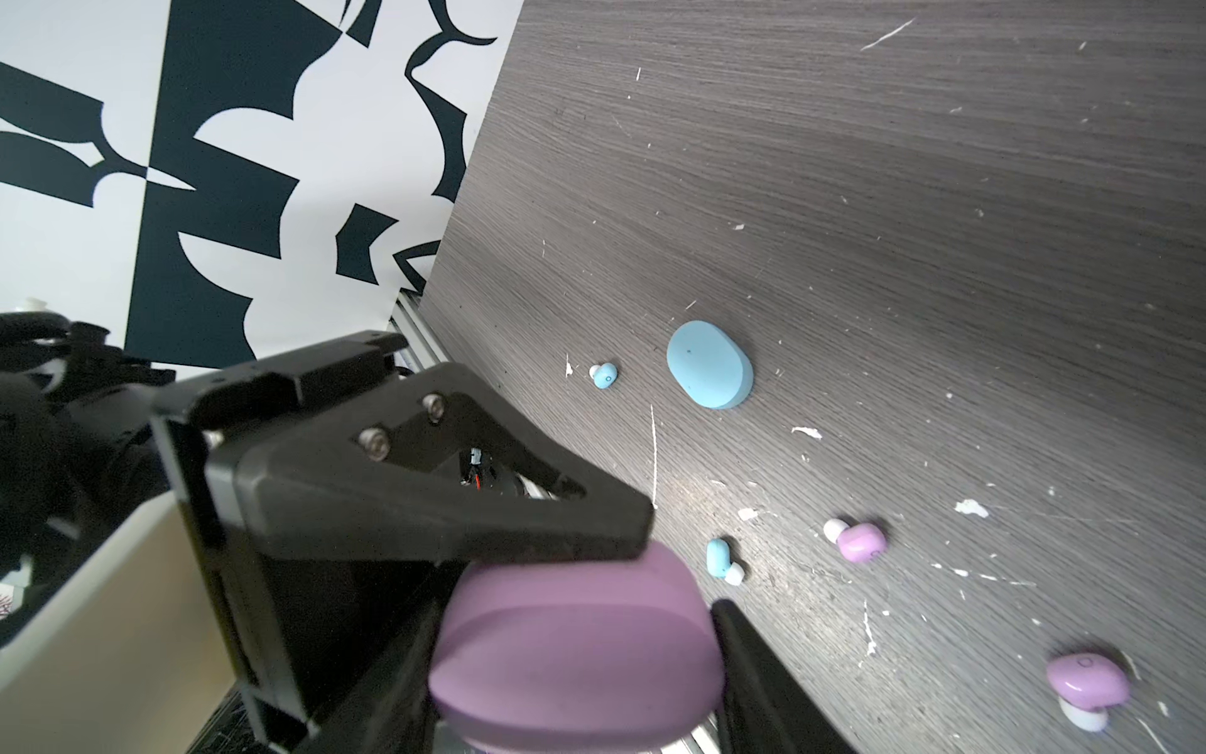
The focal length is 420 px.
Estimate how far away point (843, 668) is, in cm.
22.9
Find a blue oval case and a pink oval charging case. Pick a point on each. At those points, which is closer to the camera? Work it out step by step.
Blue oval case: pixel (708, 365), depth ≈ 27.1 cm
Pink oval charging case: pixel (573, 658), depth ≈ 7.9 cm
Comparison: 7.9 < 27.1
Answer: pink oval charging case
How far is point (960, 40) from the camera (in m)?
0.22
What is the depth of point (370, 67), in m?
0.49
